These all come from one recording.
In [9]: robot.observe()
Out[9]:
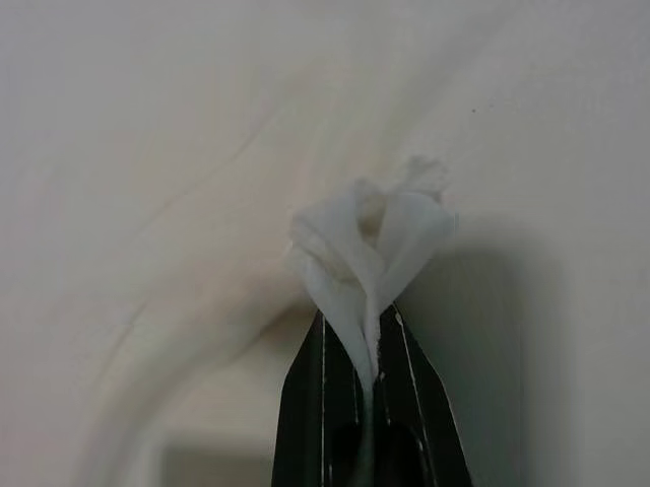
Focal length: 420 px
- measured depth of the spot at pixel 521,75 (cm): 10
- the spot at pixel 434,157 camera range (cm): 11
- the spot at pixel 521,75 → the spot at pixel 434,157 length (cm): 3
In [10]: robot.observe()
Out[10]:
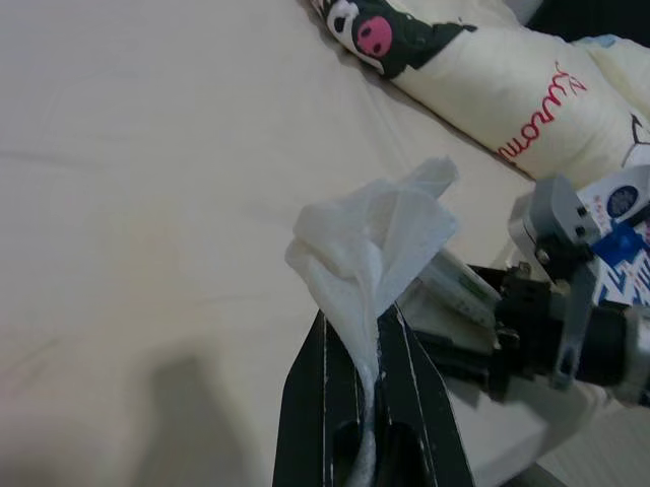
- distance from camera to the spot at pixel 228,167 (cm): 35
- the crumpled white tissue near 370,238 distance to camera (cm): 9
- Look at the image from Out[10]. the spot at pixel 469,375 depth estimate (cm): 27
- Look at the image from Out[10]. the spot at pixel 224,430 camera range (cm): 21
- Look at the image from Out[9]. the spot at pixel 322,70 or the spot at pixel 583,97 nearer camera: spot at pixel 583,97
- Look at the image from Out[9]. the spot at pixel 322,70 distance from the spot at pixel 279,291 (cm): 7
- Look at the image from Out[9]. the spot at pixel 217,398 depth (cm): 12
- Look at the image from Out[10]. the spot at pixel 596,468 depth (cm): 84
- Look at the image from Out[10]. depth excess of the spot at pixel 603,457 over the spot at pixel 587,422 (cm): 55
